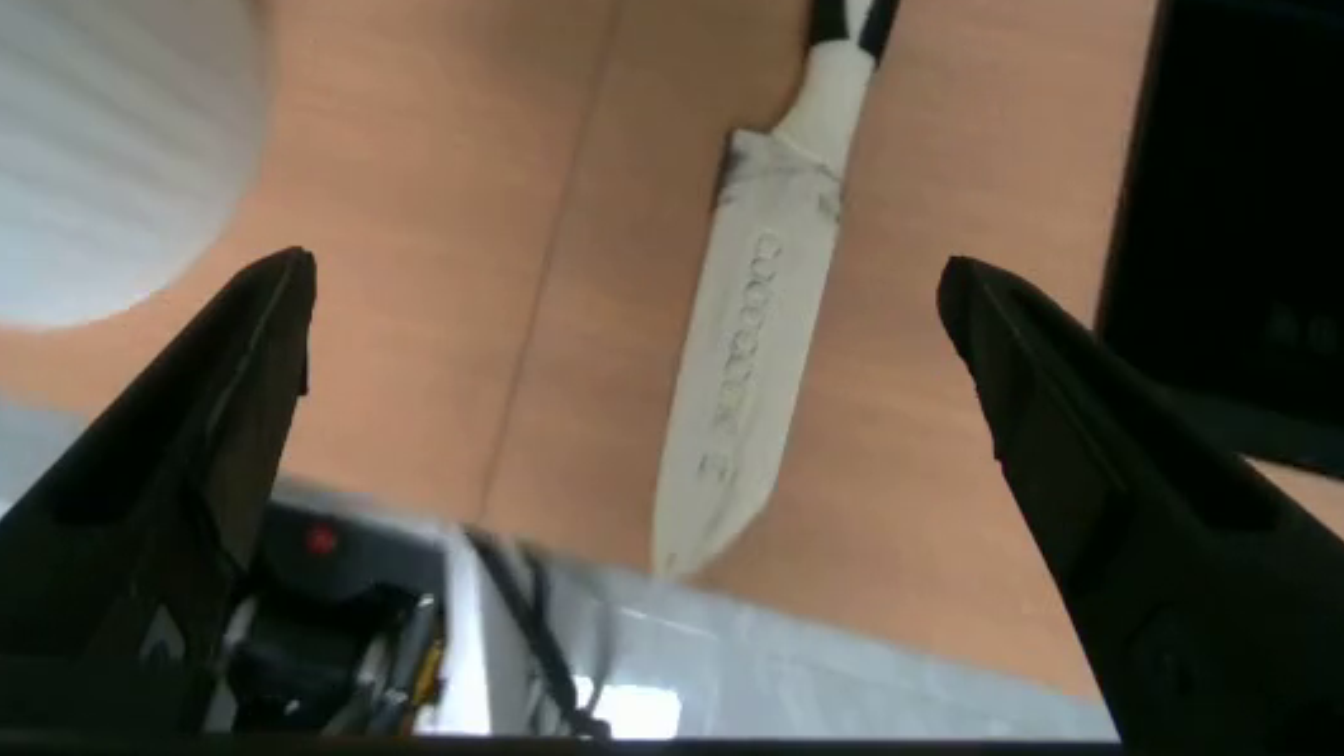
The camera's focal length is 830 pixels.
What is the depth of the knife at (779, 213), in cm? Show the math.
Physical size ≈ 4.6 cm
Opposite edges: (717, 197), (840, 229)
Size in the image = √((840 − 717)² + (229 − 197)²) = 127 px
Depth = focal length × physical size ÷ size in the image = 830 × 4.6 ÷ 127 = 30.1 cm
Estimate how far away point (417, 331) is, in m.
0.31
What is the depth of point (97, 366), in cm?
31.0
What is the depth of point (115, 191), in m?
0.24
